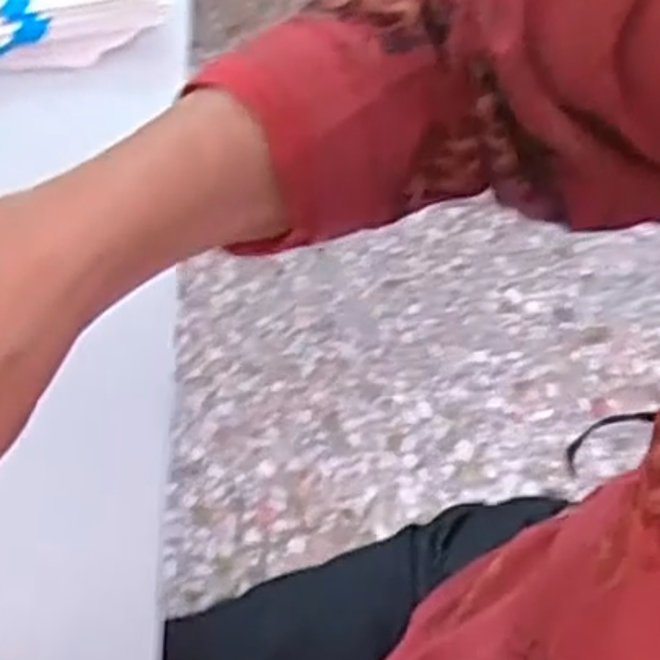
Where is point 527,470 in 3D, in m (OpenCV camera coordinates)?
(0.222, 0.160, 1.204)

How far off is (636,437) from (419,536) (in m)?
0.725

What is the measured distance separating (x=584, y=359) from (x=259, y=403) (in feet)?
1.365

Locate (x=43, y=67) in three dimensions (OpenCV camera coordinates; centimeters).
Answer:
(-17.5, -16.0, 58.3)

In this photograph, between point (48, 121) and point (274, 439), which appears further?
point (274, 439)

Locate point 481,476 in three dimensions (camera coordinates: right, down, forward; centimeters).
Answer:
(17.1, 16.9, 120.6)

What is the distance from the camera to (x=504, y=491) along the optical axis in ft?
3.919

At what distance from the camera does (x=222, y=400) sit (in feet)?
4.042

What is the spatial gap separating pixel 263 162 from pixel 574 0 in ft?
0.334

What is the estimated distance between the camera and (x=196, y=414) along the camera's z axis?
121.4 cm

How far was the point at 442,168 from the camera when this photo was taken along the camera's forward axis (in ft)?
1.212

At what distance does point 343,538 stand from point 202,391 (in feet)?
0.822

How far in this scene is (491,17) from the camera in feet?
1.099

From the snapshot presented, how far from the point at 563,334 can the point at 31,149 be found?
88.5 centimetres

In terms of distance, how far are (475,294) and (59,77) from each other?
2.746 feet

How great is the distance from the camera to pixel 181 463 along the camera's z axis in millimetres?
1175

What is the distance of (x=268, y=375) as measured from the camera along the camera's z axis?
126.3 cm

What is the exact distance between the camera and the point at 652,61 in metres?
0.290

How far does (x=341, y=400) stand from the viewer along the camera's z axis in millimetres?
1245
